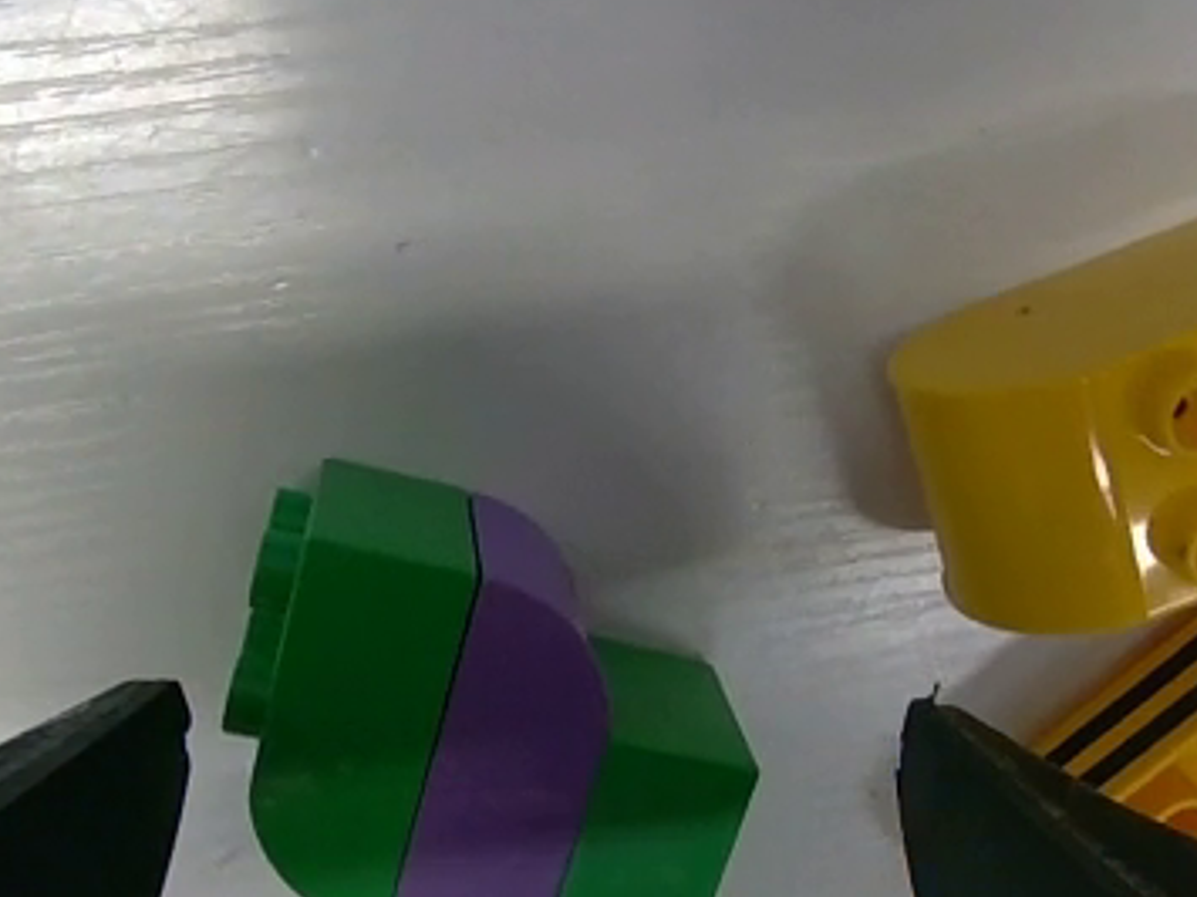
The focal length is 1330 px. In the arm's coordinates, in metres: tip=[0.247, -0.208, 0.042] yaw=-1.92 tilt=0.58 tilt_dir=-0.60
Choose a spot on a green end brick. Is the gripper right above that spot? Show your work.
Green end brick: pixel (672, 794)
Spot straight below the gripper: (531, 721)
Gap right in the image ≈ 0.017 m
Gap up in the image ≈ -0.011 m
Image right, in the arm's axes = (cos(yaw), sin(yaw)) = (cos(-1.92), sin(-1.92)) = (-0.342, -0.940)
Image up, in the arm's axes = (-sin(yaw), cos(yaw)) = (0.940, -0.342)
Move = gap right * image right + gap up * image up = 0.017 * (-0.342, -0.940) + (-0.011) * (0.940, -0.342) = (-0.016, -0.012) m
Target = tip + move = (0.247, -0.208) + (-0.016, -0.012) = (0.231, -0.220) m
Distance to move = sqrt((-0.016)^2 + (-0.012)^2) = 0.02000 m
Lined up (within 0.02 m)? 0.02000 >= 0.02, so no
